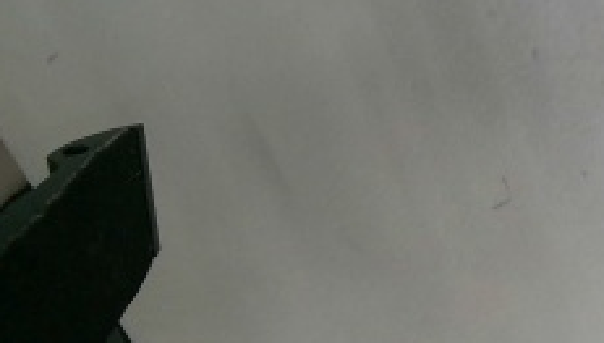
Q1. What depth does the camera see pixel 343,66 at?
a) 0.27 m
b) 0.13 m
A1. b) 0.13 m

Q2. What depth does the camera see pixel 296,40 at?
a) 0.08 m
b) 0.05 m
c) 0.13 m
A2. c) 0.13 m

Q3. What depth does the camera see pixel 260,333 at?
a) 0.32 m
b) 0.15 m
A3. b) 0.15 m

Q4. What depth does the camera see pixel 427,147 at?
a) 0.14 m
b) 0.20 m
A4. a) 0.14 m

